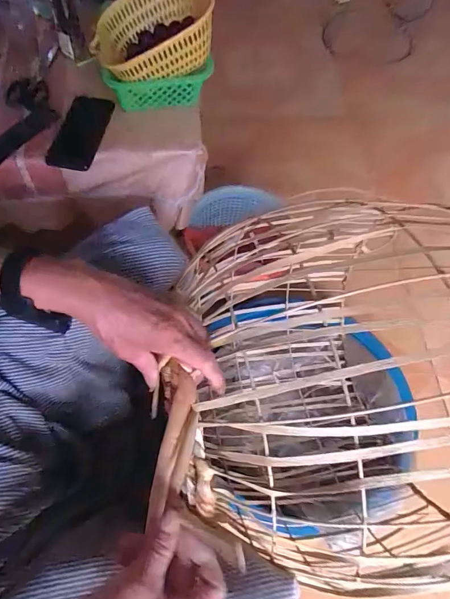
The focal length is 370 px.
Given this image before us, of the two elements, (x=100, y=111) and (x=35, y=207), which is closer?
(x=100, y=111)

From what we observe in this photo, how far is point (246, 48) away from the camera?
129.1cm

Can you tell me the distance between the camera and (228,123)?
47.56 inches

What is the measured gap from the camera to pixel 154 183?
662mm

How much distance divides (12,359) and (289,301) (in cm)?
56.0

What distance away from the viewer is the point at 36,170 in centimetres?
59.7

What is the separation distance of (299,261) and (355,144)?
1.902ft

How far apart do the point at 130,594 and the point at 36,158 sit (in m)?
0.61

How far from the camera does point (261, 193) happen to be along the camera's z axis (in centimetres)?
85.4

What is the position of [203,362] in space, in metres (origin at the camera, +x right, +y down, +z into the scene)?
(-0.024, 0.062, 0.360)

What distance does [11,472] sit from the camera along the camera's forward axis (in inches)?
13.70

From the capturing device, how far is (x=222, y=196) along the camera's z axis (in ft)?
2.84

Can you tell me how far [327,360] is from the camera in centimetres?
86.0

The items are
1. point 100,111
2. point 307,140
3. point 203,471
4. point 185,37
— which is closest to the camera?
point 203,471

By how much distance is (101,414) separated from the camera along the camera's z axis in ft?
1.69

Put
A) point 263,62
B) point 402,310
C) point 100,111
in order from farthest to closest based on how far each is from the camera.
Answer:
point 263,62, point 402,310, point 100,111

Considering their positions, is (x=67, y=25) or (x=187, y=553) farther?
(x=67, y=25)

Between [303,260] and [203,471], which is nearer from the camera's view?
[203,471]

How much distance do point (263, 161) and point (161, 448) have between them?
3.373 feet

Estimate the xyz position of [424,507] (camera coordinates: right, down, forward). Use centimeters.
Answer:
(32.0, 34.6, 64.7)

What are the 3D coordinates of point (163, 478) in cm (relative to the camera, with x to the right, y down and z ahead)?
(-6.2, 17.4, 34.5)

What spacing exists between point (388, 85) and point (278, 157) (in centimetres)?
63.3

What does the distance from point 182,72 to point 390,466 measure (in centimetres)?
79.1
